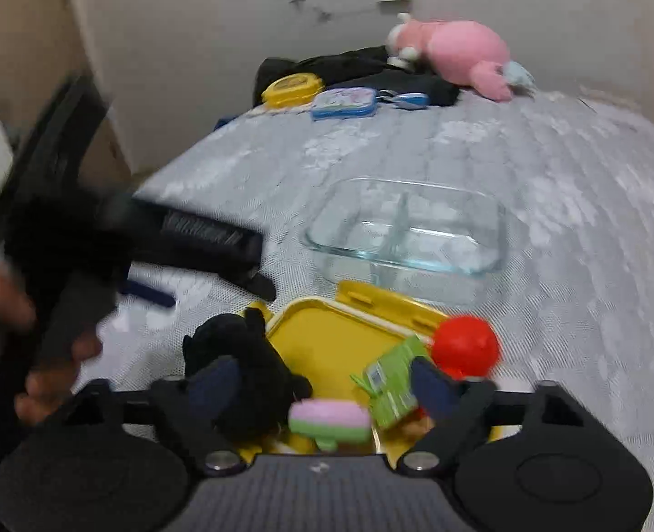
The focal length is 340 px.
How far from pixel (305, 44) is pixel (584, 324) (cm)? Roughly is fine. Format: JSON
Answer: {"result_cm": 141}
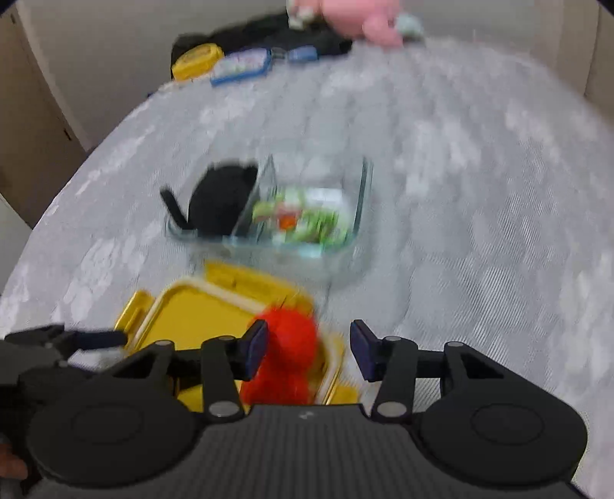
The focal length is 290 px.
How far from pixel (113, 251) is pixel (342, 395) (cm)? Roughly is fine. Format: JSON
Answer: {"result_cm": 33}
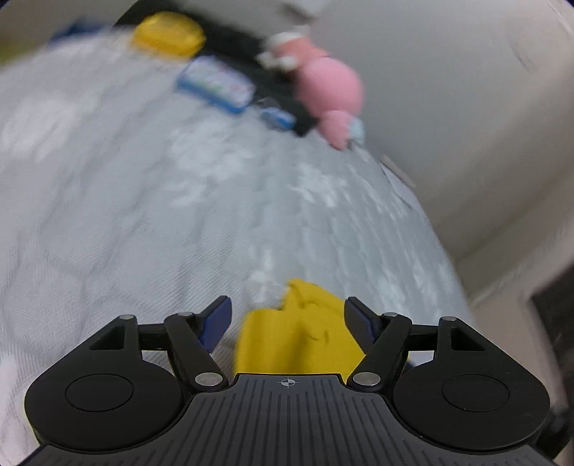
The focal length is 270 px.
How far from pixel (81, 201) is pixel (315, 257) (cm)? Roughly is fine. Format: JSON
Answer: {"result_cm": 30}
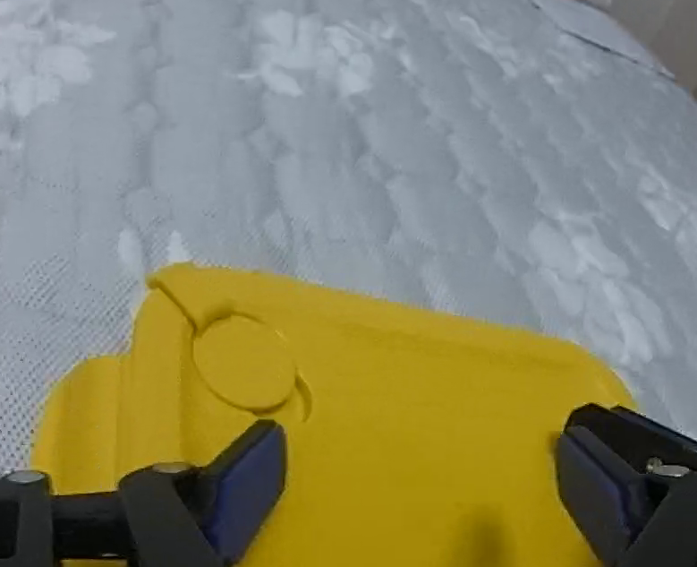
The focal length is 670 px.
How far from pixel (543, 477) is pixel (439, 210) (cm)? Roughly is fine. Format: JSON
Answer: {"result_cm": 24}
